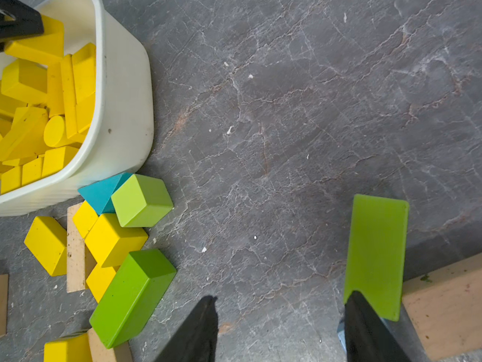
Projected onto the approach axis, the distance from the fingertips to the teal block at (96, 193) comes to 5 inches.
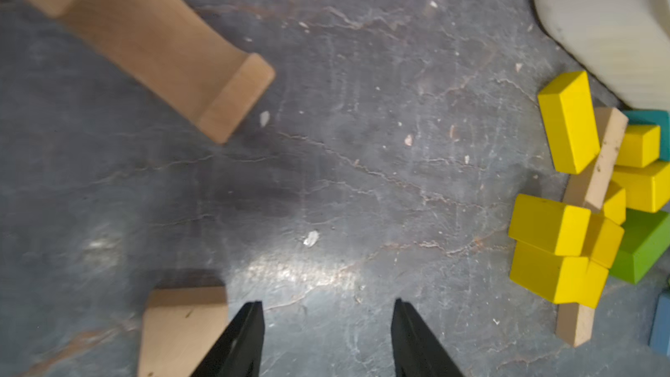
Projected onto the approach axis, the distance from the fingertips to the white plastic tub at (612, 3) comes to 4 inches.
